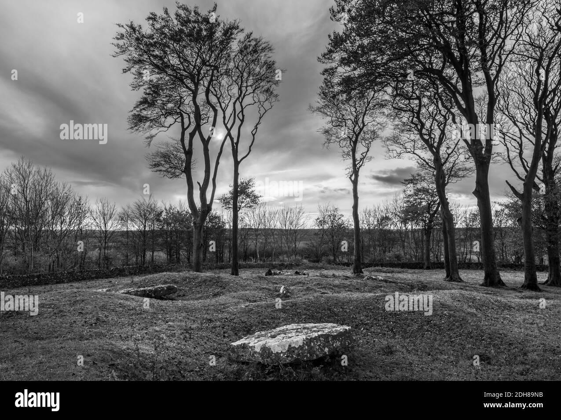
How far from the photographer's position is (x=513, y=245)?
2271cm

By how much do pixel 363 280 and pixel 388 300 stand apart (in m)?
5.86

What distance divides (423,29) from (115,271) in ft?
69.5

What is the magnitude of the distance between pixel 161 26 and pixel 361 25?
11.7 m

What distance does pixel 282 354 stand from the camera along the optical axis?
5.19 m

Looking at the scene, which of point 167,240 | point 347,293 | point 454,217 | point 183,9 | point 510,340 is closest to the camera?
point 510,340

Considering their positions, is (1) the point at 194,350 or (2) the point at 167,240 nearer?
(1) the point at 194,350

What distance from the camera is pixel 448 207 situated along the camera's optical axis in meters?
19.2

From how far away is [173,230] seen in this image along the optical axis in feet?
123

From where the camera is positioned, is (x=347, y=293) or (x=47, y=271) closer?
(x=347, y=293)

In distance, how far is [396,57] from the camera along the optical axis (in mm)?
12537

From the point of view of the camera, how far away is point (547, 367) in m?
5.43

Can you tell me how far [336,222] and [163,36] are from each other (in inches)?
1155

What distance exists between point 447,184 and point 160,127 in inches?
816

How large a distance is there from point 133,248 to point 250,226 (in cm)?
1576

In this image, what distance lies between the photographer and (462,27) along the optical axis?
1240 cm

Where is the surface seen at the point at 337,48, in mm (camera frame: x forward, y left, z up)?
(13471, -2499, 7064)

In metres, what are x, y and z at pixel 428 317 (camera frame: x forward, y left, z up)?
(7.90, -3.79, -2.77)

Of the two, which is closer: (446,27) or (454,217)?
(446,27)

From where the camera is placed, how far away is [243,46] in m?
19.1

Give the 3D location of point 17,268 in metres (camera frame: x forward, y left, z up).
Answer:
(22.86, 19.62, -4.37)

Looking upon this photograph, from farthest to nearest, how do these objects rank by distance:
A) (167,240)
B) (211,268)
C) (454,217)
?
(454,217) > (167,240) > (211,268)

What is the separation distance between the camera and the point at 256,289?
12610 millimetres
